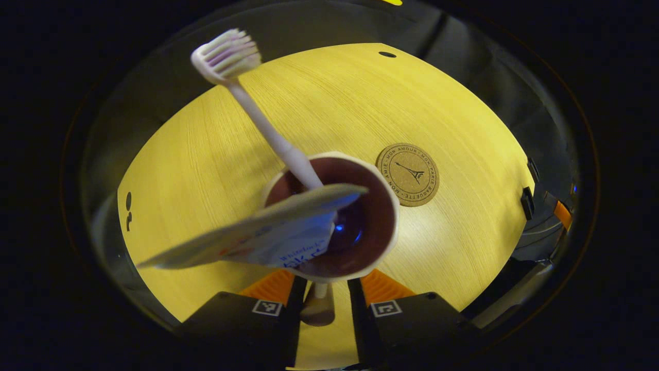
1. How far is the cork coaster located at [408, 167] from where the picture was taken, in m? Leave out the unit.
0.204
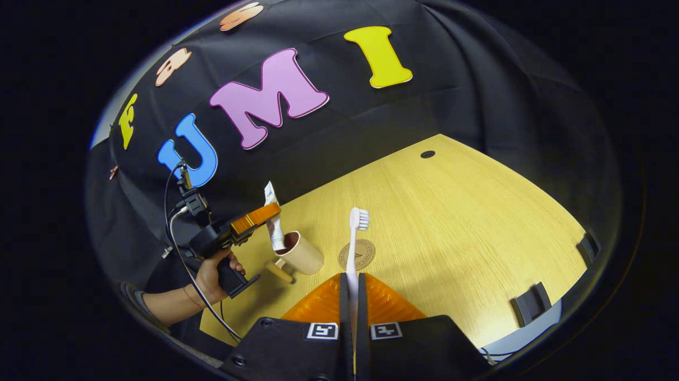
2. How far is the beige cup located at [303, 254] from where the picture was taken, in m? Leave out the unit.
0.352
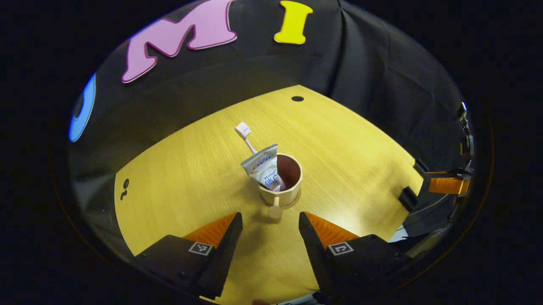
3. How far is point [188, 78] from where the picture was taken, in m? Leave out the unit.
0.291
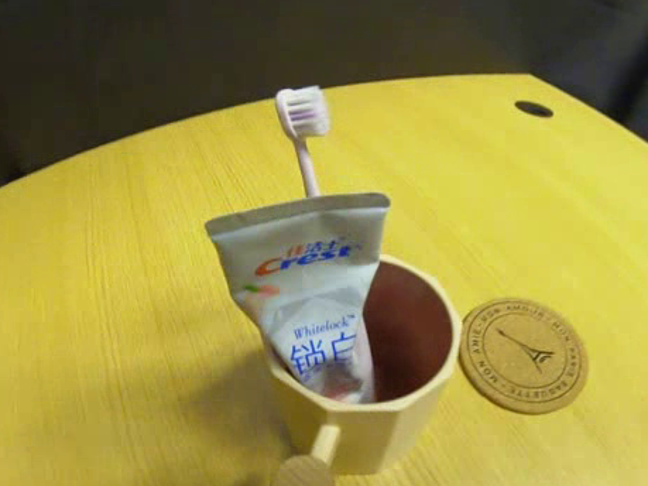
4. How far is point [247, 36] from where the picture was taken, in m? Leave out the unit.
0.427
